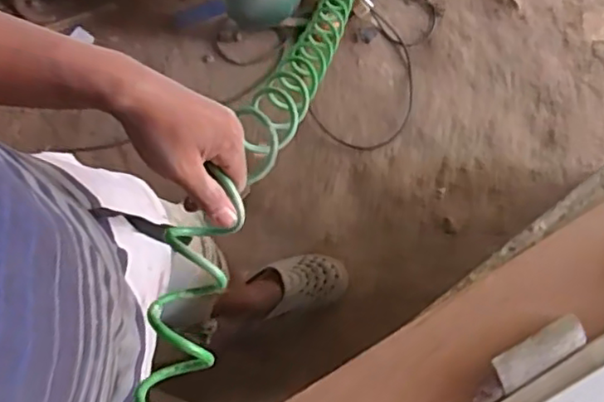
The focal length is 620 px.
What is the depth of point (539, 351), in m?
0.649
